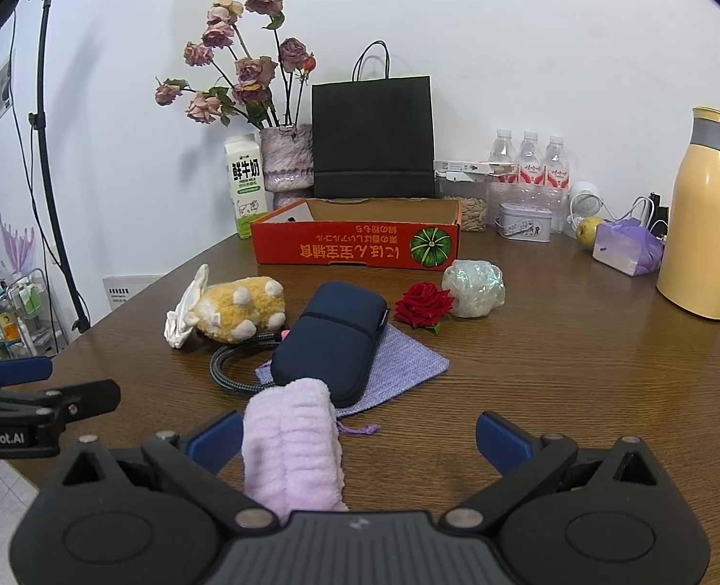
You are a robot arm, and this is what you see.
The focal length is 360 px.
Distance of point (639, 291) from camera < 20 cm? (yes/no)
no
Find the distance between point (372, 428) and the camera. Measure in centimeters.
23.4
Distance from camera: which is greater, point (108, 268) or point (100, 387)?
point (108, 268)
